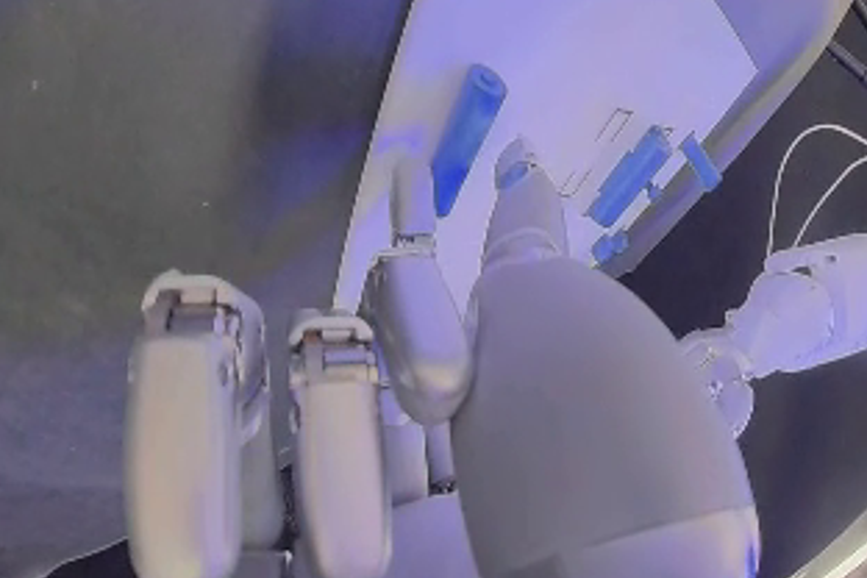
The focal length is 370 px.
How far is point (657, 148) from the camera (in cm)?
20.0
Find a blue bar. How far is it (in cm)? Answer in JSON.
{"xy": [640, 165], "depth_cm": 20.6}
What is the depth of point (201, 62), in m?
0.07
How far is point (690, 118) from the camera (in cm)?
28.2
